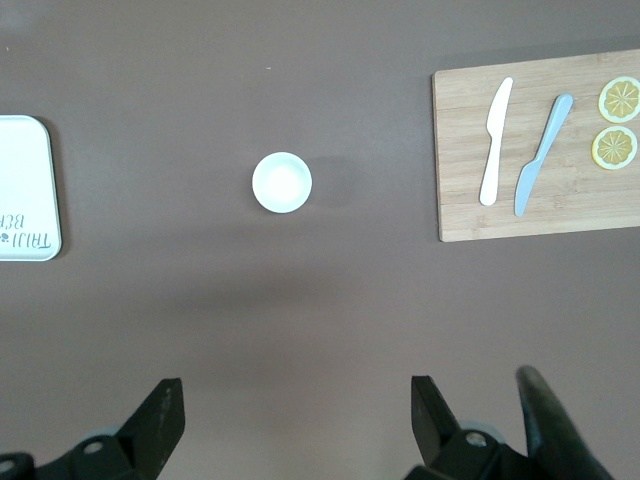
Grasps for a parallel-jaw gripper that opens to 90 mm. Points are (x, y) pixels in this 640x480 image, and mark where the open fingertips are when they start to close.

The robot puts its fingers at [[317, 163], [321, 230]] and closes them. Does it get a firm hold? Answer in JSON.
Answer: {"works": false, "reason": "slips"}

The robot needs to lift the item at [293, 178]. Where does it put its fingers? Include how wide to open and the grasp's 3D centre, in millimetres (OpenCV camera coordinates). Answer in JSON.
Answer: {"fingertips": [[281, 149], [289, 215]], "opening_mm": 90, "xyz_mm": [-50, -80, 527]}

